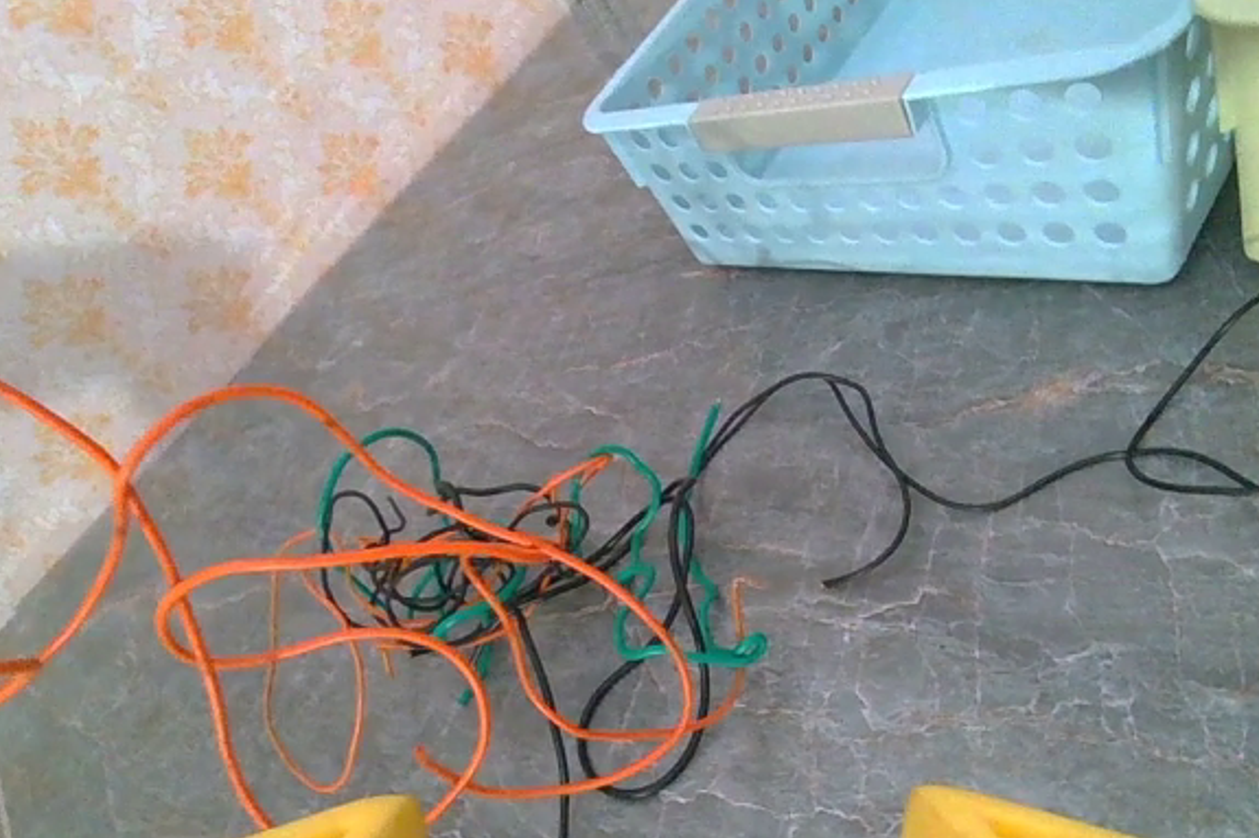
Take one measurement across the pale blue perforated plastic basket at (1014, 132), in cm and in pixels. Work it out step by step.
Physical size ~ 20.0 cm
Edges: (601, 135), (1220, 135)
Apparent size = 1220 - 601 = 619 px
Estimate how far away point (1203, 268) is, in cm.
24.9
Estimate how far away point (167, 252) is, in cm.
58.6
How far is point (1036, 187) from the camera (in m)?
0.241
